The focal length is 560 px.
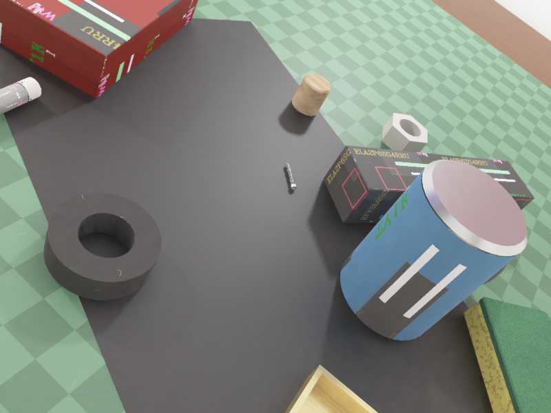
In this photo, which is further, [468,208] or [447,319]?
[447,319]

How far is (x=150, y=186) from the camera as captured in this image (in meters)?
0.38

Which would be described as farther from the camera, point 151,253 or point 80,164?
point 80,164

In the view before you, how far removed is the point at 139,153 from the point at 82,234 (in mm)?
87

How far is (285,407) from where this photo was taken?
315 millimetres

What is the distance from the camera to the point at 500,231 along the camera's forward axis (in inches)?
12.47

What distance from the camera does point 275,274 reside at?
0.38m

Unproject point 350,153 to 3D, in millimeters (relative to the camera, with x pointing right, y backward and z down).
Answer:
(59, -431, -41)

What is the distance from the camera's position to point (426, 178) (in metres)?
0.33

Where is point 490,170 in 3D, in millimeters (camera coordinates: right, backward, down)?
(195, -503, -33)

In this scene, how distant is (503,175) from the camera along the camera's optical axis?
0.51 meters

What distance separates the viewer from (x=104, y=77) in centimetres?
40.6

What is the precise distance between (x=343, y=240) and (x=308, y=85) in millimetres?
153

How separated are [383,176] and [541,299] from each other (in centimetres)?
18.7

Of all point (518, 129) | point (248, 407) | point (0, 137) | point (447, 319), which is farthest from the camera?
point (518, 129)

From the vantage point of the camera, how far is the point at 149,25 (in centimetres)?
43.7

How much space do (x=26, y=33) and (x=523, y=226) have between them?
1.177ft

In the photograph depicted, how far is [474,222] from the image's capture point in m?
0.31

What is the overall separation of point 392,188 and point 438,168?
9.0cm

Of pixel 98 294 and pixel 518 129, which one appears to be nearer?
pixel 98 294

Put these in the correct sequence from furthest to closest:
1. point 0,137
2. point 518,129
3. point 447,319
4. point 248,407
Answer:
1. point 518,129
2. point 447,319
3. point 0,137
4. point 248,407

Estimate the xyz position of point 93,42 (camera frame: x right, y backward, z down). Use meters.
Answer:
(-0.128, -0.391, -0.116)

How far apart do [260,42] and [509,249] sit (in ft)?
1.15
